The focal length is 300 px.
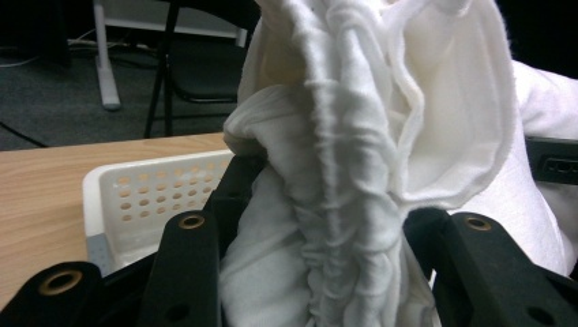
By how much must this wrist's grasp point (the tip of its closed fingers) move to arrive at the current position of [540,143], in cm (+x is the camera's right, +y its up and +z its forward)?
(12.2, 1.3, 4.3)

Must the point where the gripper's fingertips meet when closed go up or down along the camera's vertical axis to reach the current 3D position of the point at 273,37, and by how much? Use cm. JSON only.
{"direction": "up", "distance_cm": 3.6}

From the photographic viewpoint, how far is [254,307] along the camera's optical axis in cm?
6.6

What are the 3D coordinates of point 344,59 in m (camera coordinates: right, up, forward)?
(0.012, 0.023, 0.064)

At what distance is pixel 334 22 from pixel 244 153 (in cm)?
4.7

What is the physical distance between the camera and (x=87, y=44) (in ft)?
5.08

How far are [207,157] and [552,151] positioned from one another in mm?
249

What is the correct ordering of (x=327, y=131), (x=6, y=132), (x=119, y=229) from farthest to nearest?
(x=6, y=132)
(x=119, y=229)
(x=327, y=131)

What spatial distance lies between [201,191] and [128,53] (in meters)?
1.76

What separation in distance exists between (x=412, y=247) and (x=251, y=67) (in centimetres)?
6.9

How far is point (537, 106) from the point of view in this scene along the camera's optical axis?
168 millimetres

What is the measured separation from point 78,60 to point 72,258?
1.79 metres

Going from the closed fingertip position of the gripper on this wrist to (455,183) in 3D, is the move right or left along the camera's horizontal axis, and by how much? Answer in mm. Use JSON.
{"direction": "right", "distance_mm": 33}

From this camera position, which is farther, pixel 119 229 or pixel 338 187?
pixel 119 229

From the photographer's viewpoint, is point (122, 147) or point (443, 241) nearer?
point (443, 241)

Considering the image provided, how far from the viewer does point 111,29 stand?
1642 millimetres

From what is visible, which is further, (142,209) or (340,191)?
(142,209)

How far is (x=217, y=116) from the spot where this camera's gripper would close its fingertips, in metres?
1.41

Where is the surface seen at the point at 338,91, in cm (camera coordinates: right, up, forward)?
(1.1, 1.6, 6.4)

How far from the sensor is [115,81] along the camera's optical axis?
156.4cm

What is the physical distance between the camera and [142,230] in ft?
0.94

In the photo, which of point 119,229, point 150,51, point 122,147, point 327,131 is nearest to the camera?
point 327,131

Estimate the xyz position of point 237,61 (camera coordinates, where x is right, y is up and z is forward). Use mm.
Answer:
(-188, 373, 1082)

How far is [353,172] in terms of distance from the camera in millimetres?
64

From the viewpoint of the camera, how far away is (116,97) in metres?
1.41

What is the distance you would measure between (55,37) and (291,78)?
1586mm

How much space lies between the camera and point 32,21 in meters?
1.20
